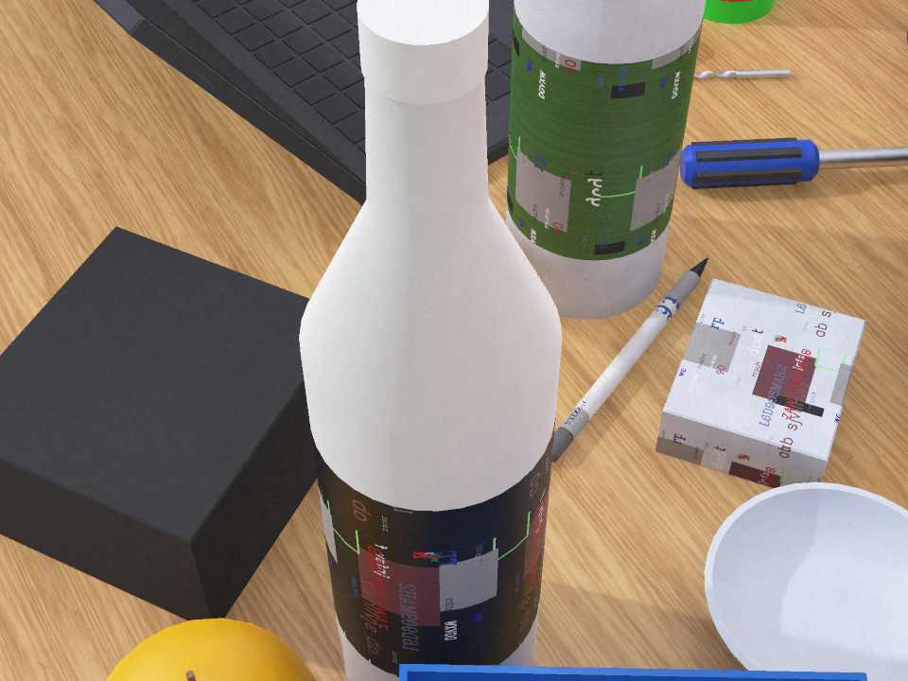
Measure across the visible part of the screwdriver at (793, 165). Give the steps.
Actual size ~ 2.3 cm
Edge pixels: (792, 137), (794, 183)
Apparent size = sqrt((794 - 792)**2 + (183 - 137)**2) = 46 px
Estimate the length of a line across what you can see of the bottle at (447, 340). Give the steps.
Actual size ~ 7.4 cm
Edge pixels: (300, 340), (561, 340)
Apparent size = 561 - 300 = 261 px
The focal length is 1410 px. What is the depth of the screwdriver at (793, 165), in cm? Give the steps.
Depth = focal length * actual size / apparent size = 1410 * 2.3 / 46 = 70.5 cm
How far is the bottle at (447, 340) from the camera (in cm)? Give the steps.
Depth = focal length * actual size / apparent size = 1410 * 7.4 / 261 = 40.0 cm
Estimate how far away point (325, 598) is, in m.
0.562
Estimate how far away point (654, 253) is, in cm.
64.2
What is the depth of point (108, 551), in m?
0.542
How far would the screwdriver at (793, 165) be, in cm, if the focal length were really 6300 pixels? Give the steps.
Depth = focal length * actual size / apparent size = 6300 * 2.3 / 46 = 315.0 cm
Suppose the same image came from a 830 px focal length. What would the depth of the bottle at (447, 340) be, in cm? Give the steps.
Depth = focal length * actual size / apparent size = 830 * 7.4 / 261 = 23.5 cm
